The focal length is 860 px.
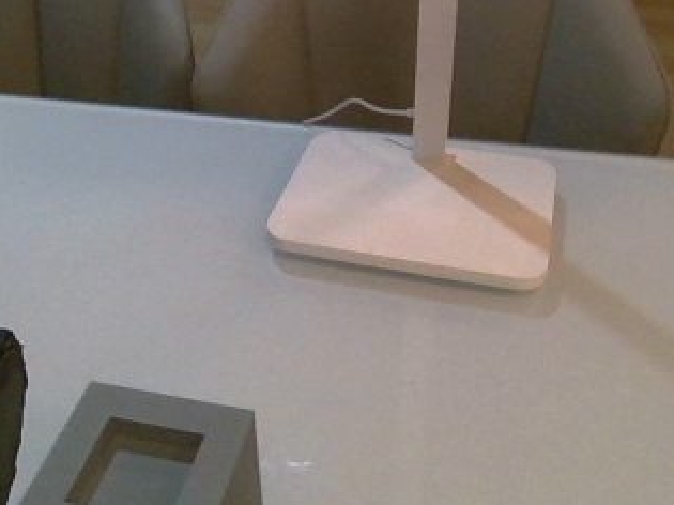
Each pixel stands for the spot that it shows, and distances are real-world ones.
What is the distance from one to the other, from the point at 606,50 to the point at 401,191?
30.1 centimetres

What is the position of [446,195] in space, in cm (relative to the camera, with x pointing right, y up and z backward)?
(8.6, 4.6, -67.7)

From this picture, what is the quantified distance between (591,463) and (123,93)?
26.41 inches

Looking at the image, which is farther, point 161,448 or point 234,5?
point 234,5

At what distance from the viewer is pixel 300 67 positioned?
0.898 metres

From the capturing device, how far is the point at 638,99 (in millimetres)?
818

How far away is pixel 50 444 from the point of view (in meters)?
0.507

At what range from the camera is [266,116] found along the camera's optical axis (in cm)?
89.0

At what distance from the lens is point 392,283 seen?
2.149ft

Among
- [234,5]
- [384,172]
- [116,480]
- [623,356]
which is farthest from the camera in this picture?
[234,5]

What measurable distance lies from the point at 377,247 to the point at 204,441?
0.826 feet

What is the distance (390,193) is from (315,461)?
0.814 ft

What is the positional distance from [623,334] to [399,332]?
15.5 centimetres

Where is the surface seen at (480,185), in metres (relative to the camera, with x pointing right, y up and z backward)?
(0.115, 0.055, -0.687)

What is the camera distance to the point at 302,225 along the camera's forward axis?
25.47 inches

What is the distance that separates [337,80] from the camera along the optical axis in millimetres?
918

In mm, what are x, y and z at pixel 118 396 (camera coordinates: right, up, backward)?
(-110, -72, -433)

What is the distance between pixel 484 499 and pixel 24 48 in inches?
31.11

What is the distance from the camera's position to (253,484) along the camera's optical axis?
0.446m

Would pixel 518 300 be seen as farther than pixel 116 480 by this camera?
Yes

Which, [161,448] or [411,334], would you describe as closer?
[161,448]

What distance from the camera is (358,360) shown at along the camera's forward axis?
58.7 cm

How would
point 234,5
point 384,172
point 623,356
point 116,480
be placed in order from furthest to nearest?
point 234,5
point 384,172
point 623,356
point 116,480
